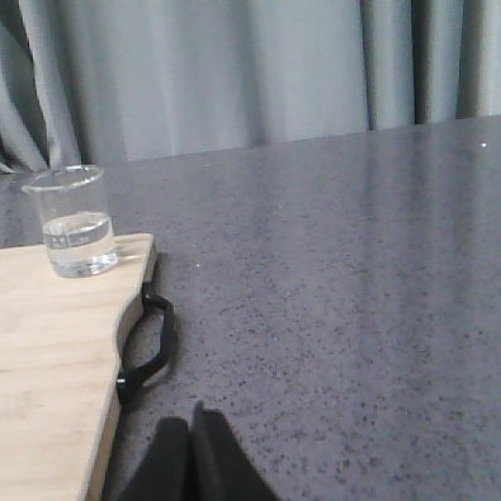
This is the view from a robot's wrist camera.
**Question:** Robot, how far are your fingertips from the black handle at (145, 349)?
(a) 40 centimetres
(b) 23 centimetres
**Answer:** (b) 23 centimetres

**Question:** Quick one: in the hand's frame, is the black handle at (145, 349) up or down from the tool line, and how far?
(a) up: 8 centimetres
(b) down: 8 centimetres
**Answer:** (b) down: 8 centimetres

